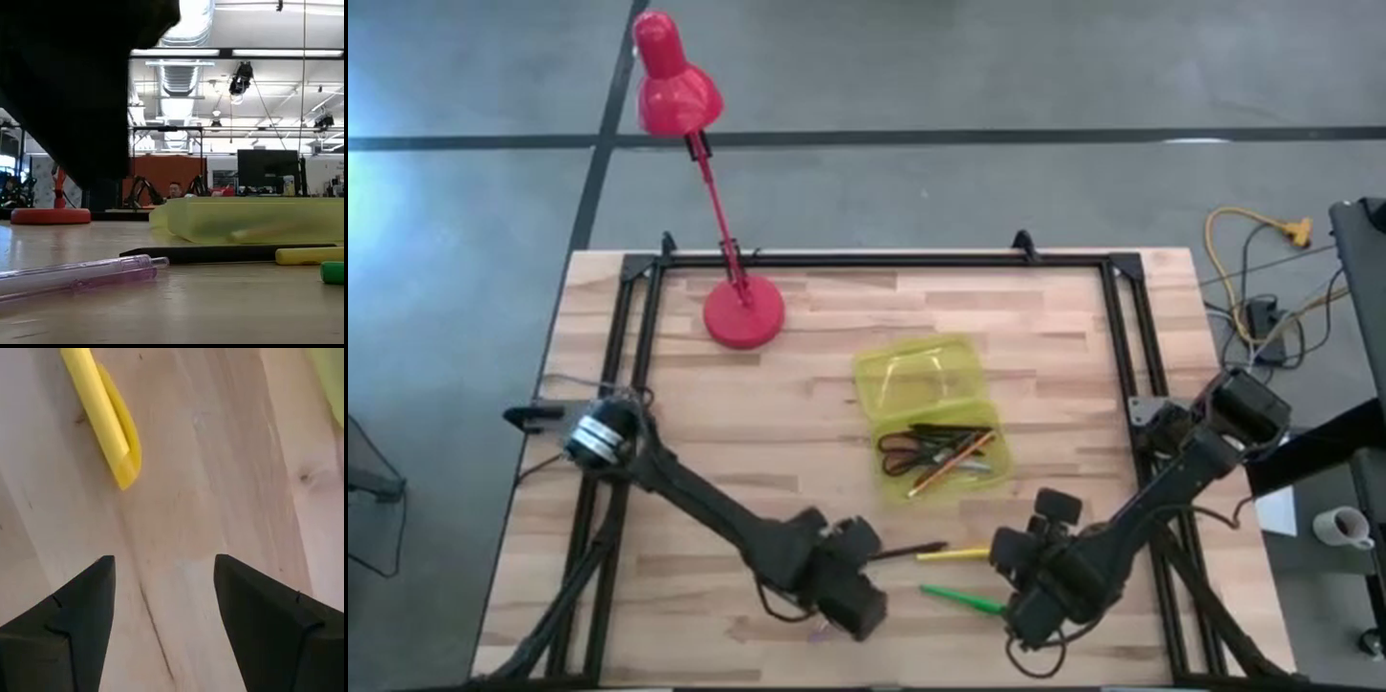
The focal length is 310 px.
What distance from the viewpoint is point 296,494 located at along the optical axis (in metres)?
0.18

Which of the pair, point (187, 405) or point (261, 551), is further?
point (261, 551)

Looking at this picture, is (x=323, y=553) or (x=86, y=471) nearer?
(x=86, y=471)

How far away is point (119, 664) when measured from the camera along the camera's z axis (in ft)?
0.53

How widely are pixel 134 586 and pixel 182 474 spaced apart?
2.39 inches

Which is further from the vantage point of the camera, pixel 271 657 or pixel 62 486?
pixel 62 486

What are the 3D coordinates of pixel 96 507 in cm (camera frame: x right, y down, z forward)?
(-3.6, -0.6, 14.3)

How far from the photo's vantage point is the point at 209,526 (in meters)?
0.16

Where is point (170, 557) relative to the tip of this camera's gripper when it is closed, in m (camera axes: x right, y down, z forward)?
(-0.002, 0.000, 0.049)

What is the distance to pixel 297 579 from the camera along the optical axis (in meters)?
0.19

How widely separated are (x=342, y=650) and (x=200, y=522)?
4.38 inches

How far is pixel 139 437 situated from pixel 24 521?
6.5 centimetres

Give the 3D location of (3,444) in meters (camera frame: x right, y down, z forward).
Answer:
(-0.072, -0.033, 0.126)

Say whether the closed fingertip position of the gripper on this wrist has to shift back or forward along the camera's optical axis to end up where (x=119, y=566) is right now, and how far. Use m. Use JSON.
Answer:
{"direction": "forward", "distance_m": 0.042}

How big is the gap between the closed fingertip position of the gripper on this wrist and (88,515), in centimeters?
5.6

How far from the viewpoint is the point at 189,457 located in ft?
0.50

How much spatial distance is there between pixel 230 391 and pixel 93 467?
0.07 meters

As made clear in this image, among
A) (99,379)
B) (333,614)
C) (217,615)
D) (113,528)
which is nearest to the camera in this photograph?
(333,614)

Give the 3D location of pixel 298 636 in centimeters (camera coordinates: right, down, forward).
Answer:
(2.5, 2.3, 6.3)

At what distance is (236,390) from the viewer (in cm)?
15.5

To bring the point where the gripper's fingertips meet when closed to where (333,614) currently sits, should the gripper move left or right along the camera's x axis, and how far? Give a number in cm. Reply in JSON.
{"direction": "right", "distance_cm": 3.3}

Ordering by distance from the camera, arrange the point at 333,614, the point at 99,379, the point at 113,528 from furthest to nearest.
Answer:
1. the point at 113,528
2. the point at 99,379
3. the point at 333,614

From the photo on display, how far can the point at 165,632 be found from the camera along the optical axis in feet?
0.54

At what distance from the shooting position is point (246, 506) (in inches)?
6.59

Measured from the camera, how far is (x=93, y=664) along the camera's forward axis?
0.241 feet

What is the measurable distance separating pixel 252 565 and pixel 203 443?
7.2 cm

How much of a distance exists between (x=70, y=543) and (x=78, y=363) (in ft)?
0.25
